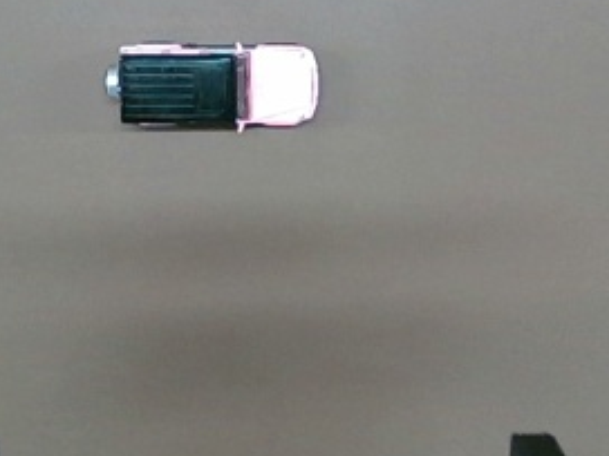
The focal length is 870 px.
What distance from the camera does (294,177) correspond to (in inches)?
22.87

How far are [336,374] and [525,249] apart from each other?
0.155 m

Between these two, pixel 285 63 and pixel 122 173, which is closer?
pixel 285 63

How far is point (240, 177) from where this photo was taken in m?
0.580

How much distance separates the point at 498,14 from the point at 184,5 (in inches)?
8.07

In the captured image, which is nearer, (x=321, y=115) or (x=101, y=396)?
(x=321, y=115)

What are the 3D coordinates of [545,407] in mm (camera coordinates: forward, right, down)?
(626, 169, 125)

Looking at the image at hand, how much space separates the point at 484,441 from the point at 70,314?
30.2 cm

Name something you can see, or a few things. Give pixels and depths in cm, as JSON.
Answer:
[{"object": "jeep", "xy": [213, 88], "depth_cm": 52.5}]

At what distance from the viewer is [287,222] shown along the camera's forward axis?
58.8 cm

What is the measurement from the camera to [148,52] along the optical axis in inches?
20.74

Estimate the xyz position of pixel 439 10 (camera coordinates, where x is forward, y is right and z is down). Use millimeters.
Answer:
(555, 89, -143)

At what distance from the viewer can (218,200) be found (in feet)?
1.914

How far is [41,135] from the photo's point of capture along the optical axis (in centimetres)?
56.9

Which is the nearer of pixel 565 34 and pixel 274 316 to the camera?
pixel 565 34

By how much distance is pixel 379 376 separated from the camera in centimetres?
61.7

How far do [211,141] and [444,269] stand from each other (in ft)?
0.591

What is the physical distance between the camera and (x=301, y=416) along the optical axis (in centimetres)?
62.3
